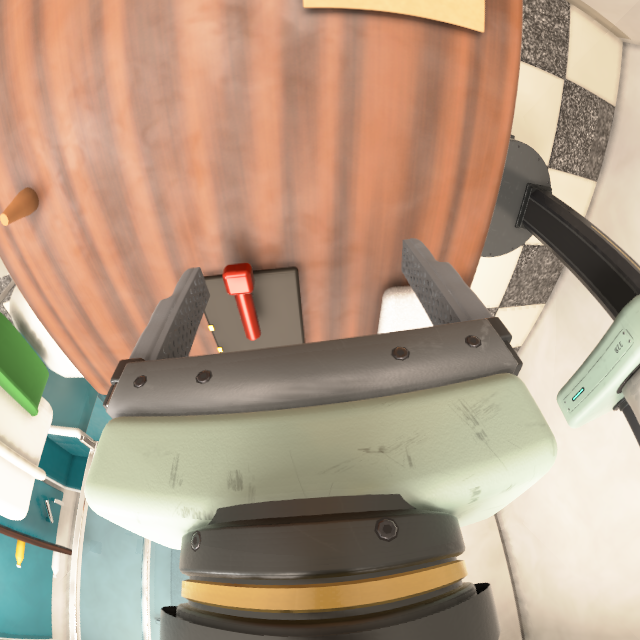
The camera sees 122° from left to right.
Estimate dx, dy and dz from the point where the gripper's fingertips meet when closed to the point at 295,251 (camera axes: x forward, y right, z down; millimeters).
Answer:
(97, -12, -31)

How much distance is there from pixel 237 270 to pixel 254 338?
78mm

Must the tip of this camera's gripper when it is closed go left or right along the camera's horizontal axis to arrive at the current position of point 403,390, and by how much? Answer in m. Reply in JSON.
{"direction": "right", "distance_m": 0.029}

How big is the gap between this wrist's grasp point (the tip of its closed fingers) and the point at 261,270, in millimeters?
111

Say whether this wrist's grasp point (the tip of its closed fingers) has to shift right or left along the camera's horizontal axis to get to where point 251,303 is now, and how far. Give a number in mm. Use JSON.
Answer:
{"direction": "left", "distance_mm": 50}

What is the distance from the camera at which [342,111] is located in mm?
177

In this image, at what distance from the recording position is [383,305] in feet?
0.968

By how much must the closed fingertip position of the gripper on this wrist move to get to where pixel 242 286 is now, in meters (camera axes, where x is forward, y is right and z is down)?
(0.075, -0.053, 0.002)

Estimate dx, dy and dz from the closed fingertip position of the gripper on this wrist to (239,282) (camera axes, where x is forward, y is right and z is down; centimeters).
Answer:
(7.2, -5.5, -0.1)

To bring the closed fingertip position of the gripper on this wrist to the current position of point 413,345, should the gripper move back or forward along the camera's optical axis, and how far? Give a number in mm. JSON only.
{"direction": "back", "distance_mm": 87}

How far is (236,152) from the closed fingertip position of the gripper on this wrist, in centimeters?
11.1

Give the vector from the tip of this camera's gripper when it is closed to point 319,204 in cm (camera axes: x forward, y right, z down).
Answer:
(6.8, 0.9, -6.3)

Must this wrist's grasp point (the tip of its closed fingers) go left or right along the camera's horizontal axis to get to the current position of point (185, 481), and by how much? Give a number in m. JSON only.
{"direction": "left", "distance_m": 0.017}

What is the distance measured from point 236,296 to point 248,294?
0.034 feet

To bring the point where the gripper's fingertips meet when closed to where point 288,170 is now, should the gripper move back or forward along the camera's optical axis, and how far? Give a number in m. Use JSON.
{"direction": "forward", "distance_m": 0.045}

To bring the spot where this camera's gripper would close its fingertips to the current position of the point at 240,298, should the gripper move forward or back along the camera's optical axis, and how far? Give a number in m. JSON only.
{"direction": "forward", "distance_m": 0.087}

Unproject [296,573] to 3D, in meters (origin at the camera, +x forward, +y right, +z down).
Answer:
(0.030, -0.003, 0.034)

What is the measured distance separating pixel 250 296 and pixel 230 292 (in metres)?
0.020

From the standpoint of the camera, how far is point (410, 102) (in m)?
0.173

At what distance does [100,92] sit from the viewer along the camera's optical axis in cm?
13.3
